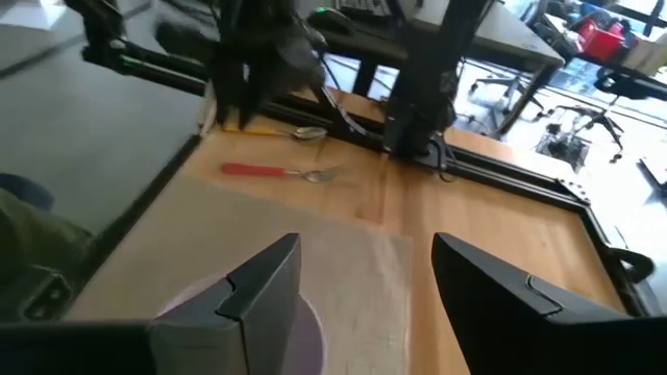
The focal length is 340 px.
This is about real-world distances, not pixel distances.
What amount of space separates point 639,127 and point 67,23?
522.4 cm

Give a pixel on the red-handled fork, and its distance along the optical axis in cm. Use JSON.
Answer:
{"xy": [273, 172], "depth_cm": 55.2}

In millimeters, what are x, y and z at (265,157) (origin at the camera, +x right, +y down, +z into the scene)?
(-122, -54, 572)

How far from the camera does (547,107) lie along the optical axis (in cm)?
310.7

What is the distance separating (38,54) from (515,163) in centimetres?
269.9

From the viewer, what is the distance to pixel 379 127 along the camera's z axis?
698 mm

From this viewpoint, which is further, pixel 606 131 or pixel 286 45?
pixel 606 131

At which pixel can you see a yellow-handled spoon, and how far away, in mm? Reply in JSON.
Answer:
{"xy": [298, 133], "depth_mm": 635}

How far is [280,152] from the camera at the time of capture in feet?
1.938

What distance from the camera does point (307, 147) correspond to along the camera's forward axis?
0.622 m

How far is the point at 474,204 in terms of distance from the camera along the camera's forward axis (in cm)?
62.4

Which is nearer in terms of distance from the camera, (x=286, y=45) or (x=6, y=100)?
(x=286, y=45)

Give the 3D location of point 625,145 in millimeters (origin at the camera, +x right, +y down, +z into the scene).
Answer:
(2711, -418, 3147)

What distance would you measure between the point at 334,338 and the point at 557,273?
40.2cm

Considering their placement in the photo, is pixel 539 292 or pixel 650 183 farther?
pixel 650 183

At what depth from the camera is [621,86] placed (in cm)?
279.2

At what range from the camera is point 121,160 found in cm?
161.7

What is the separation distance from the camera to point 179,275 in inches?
15.44

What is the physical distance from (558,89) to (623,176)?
105.7 cm
